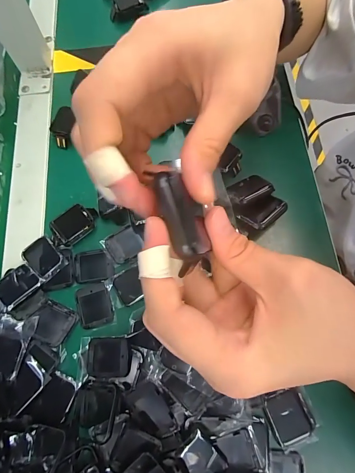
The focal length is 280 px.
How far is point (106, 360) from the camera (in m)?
0.251
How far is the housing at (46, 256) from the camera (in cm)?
28.9
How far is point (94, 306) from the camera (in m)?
0.275
